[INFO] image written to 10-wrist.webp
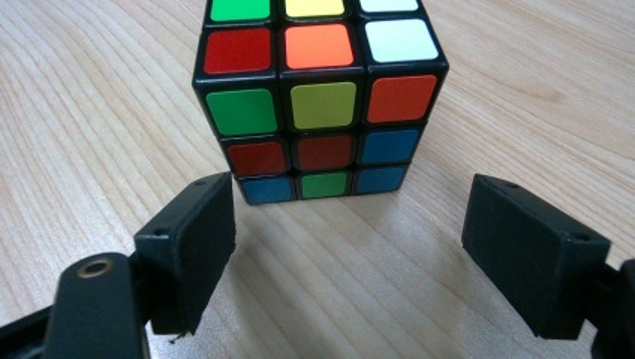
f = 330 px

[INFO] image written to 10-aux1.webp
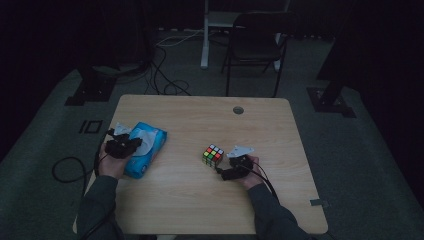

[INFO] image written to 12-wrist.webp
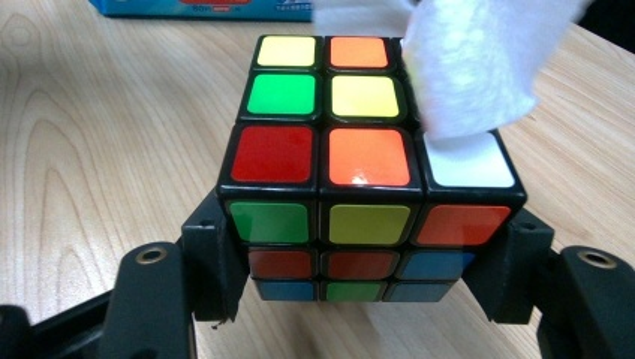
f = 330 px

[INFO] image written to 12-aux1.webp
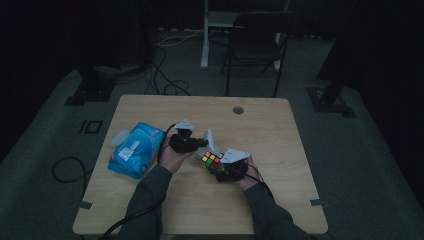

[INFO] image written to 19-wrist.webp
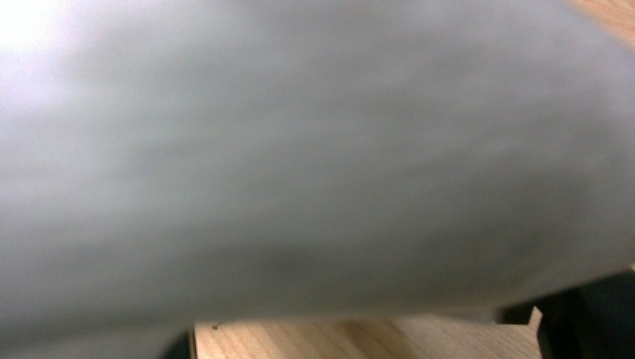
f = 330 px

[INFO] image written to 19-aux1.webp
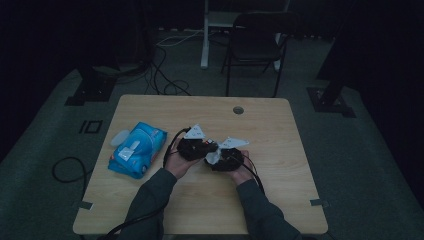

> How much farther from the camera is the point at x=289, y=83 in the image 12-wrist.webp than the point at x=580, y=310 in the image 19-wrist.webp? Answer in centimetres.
2.3 cm
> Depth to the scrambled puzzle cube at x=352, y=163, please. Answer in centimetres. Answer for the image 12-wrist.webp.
6.7 cm
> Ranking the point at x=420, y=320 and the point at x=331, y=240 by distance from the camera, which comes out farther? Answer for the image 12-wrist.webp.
the point at x=420, y=320
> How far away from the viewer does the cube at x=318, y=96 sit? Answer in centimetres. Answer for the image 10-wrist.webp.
6.6 cm
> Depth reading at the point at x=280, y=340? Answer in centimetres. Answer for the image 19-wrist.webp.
14.0 cm
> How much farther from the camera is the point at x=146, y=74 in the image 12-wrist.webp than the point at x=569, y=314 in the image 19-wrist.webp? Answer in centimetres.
15.0 cm
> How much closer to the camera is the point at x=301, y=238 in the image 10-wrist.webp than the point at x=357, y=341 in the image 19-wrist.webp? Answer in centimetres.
2.8 cm
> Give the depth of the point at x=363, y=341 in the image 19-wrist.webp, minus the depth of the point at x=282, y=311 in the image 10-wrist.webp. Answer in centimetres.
4.0 cm
